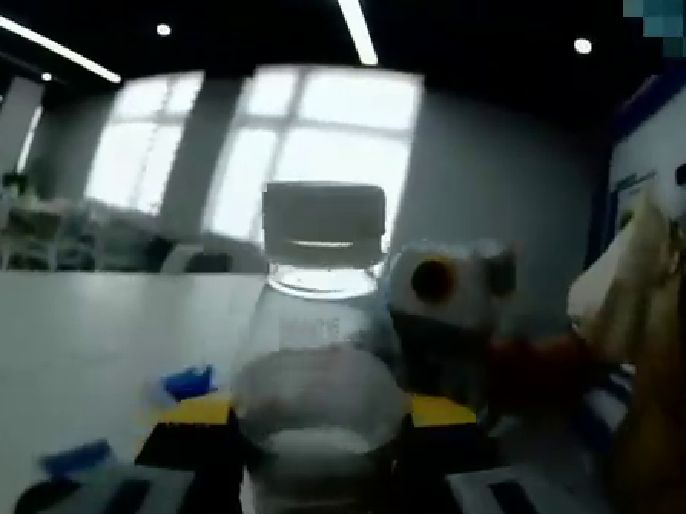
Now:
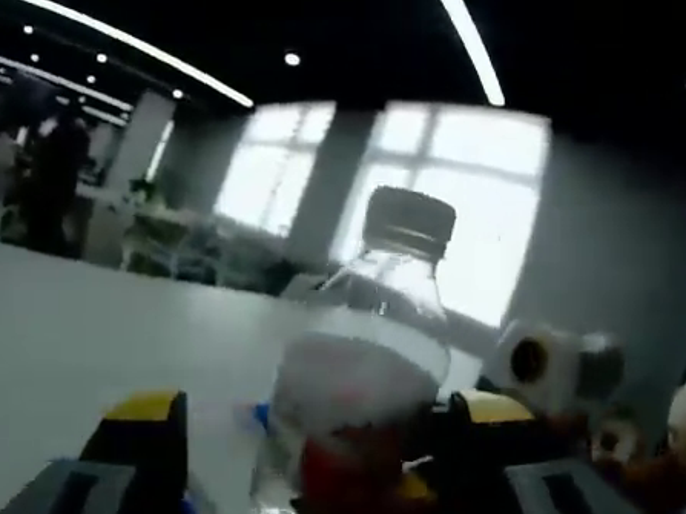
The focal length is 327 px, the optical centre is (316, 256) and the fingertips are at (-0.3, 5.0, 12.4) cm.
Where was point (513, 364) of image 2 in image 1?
[415, 285]
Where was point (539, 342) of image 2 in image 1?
[442, 264]
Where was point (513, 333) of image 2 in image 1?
[406, 257]
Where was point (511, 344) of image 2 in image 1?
[409, 268]
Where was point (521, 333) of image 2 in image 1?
[417, 257]
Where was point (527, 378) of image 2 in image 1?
[436, 299]
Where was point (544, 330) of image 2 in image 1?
[440, 251]
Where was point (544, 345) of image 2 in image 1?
[448, 266]
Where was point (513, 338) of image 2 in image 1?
[408, 262]
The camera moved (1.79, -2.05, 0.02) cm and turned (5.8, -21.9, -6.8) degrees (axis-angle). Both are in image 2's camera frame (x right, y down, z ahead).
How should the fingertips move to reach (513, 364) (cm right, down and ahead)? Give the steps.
Match in image 1: (415, 285)
Lens distortion: too large to triangulate
Estimated depth ≈ 15.8 cm
Right of the camera ≈ 11.5 cm
Down from the camera ≈ 6.3 cm
From the fingertips = (right, down, depth) − fingertips = (11.5, 6.3, 15.8) − (-0.3, 5.0, 12.4) = (11.8, 1.3, 3.4) cm
Between the fingers? no
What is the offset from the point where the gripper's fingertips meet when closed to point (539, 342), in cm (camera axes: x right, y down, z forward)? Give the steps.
Match in image 1: (442, 264)
Lens distortion: too large to triangulate
Estimated depth ≈ 14.4 cm
Right of the camera ≈ 12.2 cm
Down from the camera ≈ 4.7 cm
From the fingertips = (right, down, depth) − fingertips = (12.2, 4.7, 14.4) − (-0.3, 5.0, 12.4) = (12.5, -0.3, 2.0) cm
Between the fingers? no
